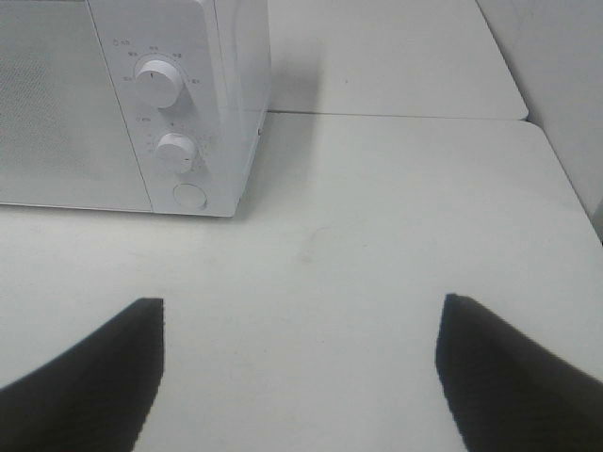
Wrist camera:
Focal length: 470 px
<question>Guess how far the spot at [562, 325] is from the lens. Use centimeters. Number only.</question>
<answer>43.9</answer>
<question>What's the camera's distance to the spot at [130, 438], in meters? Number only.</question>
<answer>0.099</answer>
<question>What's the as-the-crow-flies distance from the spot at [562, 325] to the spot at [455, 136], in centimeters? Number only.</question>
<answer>31.1</answer>
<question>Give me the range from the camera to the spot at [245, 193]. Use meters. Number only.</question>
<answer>0.583</answer>
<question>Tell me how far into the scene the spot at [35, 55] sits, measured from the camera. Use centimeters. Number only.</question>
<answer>41.4</answer>
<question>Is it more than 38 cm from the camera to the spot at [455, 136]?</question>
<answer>yes</answer>
